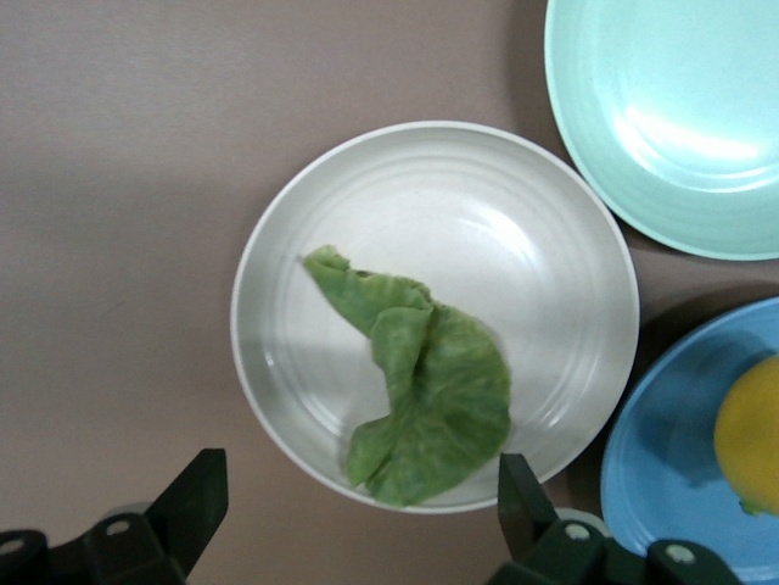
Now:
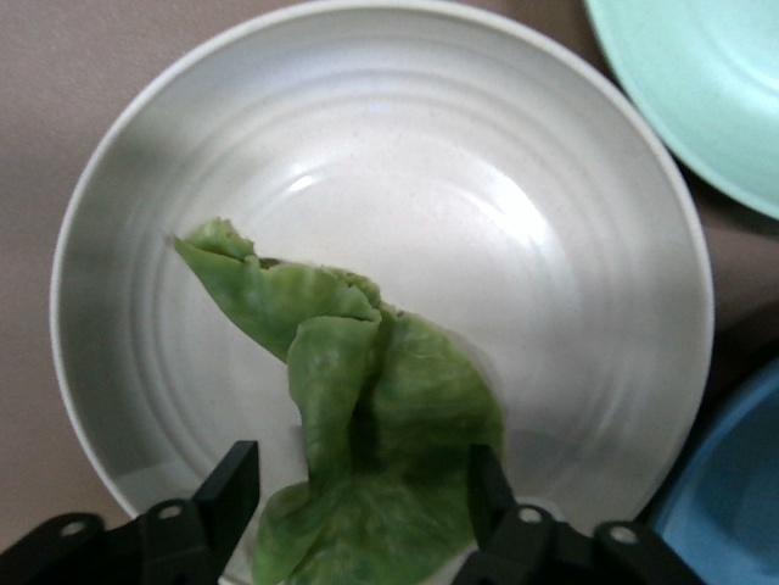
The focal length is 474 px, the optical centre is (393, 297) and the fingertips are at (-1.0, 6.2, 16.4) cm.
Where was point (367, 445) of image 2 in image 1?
[421, 391]
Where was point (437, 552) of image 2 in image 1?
[465, 467]
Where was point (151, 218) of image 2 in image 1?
[287, 245]
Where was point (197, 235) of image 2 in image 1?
[317, 255]
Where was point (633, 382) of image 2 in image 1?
[593, 352]
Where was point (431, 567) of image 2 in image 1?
[461, 476]
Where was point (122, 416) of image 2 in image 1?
[263, 372]
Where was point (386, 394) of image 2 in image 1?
[434, 357]
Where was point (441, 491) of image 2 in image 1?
[468, 426]
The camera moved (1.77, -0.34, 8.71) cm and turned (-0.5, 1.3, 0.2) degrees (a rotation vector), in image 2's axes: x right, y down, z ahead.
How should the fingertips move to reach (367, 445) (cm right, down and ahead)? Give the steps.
Same point in image 1: (421, 391)
Lens distortion: small
Without the rotation = (421, 391) rotated by (0.5, -1.3, -0.2) degrees = (411, 387)
Shift in y = 387 - 445 = -58 px
Pixels from centre = 387 - 297 = 90 px
Depth = (focal length · move down - pixels from centre · move ahead) / shift = (474 · (-0.34) - 90 · 8.71) / (-58) = (-161.16 - 783.9) / (-58) = -945.06 / (-58) = 16.3 cm
Right of the camera = (x - centre x) · depth / focal length = (367 - 393) · 16.3 / 474 = -0.9 cm
Down from the camera = (y - centre y) · depth / focal length = (445 - 297) · 16.3 / 474 = 5.1 cm
From the fingertips = (right, down, depth) - fingertips = (-0.9, 5.1, 16.3) - (-1.0, 6.2, 16.4) = (0.1, -1.1, -0.1) cm
Between the fingers? maybe
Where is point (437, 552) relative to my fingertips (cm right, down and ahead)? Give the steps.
Same point in image 1: (465, 467)
Lens distortion: small
Without the rotation = (465, 467) rotated by (0.5, -1.3, -0.2) degrees = (454, 462)
Shift in y = 462 - 552 = -90 px
Pixels from centre = 462 - 297 = 165 px
Depth = (focal length · move down - pixels from centre · move ahead) / shift = (474 · (-0.34) - 165 · 8.71) / (-90) = (-161.16 - 1437.15) / (-90) = -1598.31 / (-90) = 17.8 cm
Right of the camera = (x - centre x) · depth / focal length = (437 - 393) · 17.8 / 474 = 1.7 cm
Down from the camera = (y - centre y) · depth / focal length = (552 - 297) · 17.8 / 474 = 9.6 cm
From the fingertips = (right, down, depth) - fingertips = (1.7, 9.6, 17.8) - (-1.0, 6.2, 16.4) = (2.7, 3.4, 1.4) cm
Between the fingers? no
